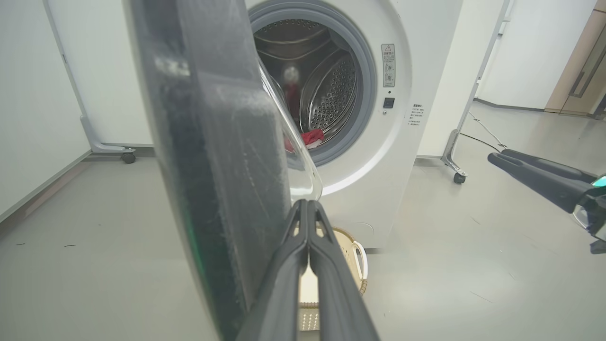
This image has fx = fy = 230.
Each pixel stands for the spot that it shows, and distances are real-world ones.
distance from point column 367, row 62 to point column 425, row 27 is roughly 4.4 inches
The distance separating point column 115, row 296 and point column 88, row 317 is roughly 2.2 inches.
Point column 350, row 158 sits 21.6 inches from the camera.
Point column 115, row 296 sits 18.7 inches from the camera.
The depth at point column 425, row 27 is 15.8 inches.
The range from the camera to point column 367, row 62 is 17.2 inches.
